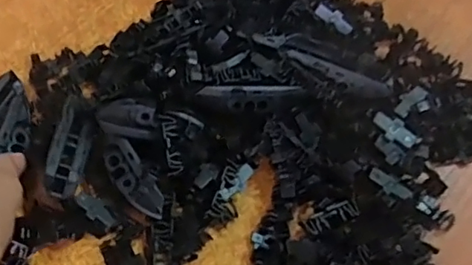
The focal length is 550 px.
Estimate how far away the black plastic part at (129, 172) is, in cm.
32.3
